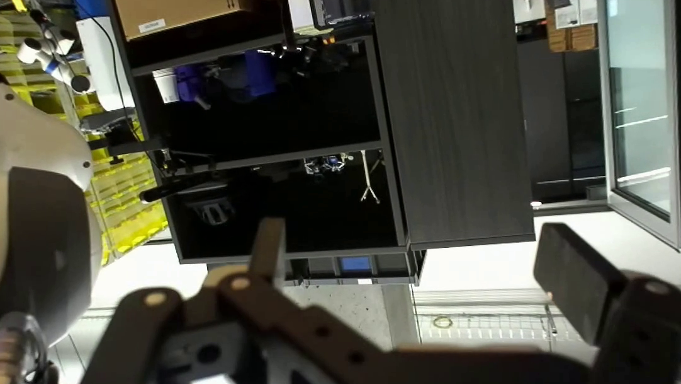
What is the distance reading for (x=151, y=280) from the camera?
448.8 centimetres

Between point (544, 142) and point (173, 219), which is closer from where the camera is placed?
point (173, 219)

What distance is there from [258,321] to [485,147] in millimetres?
1349

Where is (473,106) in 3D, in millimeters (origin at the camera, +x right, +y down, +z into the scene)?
(385, -248, 1344)

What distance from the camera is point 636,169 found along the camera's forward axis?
133.47 inches

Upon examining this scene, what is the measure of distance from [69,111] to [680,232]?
4287 millimetres

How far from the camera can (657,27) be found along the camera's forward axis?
304.0 centimetres

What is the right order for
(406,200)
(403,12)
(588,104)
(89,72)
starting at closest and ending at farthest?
(403,12) < (406,200) < (89,72) < (588,104)

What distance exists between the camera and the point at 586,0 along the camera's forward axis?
13.260ft

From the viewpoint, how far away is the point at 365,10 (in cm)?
77.5

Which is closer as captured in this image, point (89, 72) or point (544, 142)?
point (89, 72)

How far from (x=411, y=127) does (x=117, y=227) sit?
3.683 metres

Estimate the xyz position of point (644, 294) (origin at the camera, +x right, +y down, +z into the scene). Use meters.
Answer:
(0.073, 0.024, 0.113)

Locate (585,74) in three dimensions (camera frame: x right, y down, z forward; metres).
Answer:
(2.111, -1.016, 4.025)

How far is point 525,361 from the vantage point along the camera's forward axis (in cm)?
9.3

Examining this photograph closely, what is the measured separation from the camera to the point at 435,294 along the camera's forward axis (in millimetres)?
4036

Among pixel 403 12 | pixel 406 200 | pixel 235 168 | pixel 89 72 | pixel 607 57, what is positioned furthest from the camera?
pixel 607 57

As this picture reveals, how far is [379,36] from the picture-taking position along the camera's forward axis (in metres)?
1.353

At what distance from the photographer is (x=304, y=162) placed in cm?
159.7

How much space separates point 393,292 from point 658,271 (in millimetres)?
2370

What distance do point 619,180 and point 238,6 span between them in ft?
10.984

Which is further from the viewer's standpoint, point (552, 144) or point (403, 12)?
point (552, 144)

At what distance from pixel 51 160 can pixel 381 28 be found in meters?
1.033
